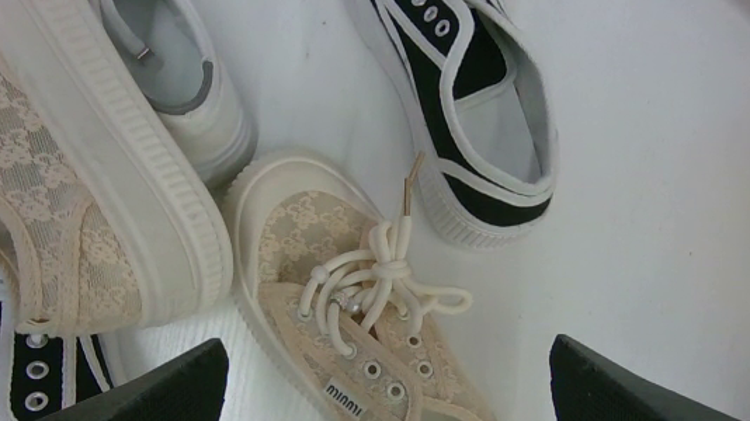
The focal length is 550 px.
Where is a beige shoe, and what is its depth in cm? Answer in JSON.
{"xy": [336, 309], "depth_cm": 28.1}
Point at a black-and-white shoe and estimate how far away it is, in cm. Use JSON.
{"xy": [427, 4], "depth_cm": 29.0}
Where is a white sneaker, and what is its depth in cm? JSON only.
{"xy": [155, 28], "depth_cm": 30.8}
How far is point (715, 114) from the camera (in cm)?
41.0
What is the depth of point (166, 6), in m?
0.309
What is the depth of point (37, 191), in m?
0.218
